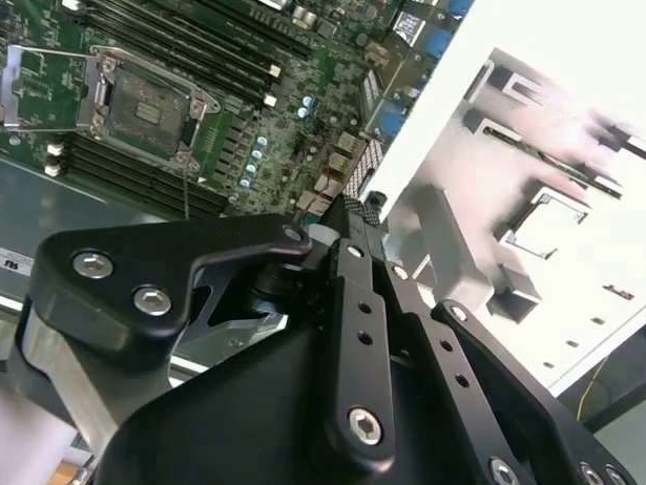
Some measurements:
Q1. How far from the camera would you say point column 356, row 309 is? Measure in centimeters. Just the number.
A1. 9.3

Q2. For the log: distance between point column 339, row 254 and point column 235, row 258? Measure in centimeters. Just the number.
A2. 3.3

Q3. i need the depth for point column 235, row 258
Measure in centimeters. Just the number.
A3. 9.7

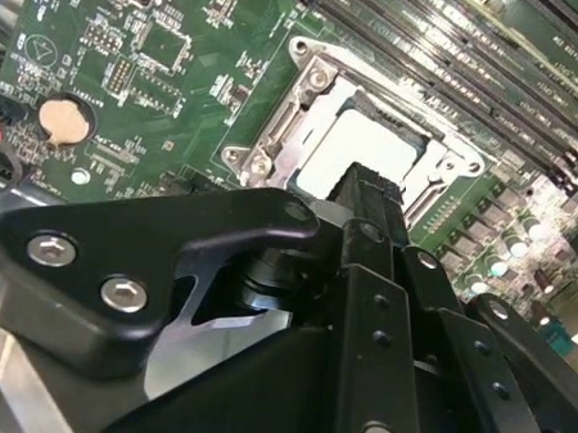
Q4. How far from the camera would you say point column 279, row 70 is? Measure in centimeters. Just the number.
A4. 21.2

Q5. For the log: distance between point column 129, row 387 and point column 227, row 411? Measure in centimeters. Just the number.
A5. 1.6

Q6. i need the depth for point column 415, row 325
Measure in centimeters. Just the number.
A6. 10.7

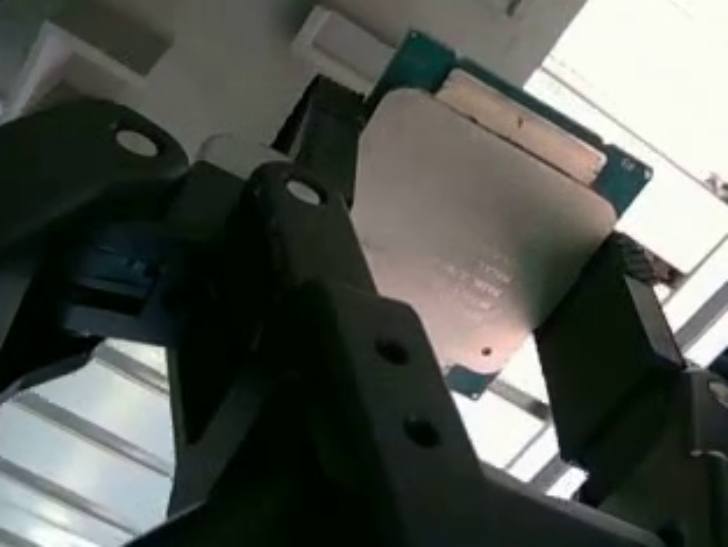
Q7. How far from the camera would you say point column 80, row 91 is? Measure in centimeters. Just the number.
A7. 31.6

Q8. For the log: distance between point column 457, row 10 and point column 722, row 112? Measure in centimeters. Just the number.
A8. 10.6

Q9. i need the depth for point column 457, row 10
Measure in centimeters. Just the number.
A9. 29.8

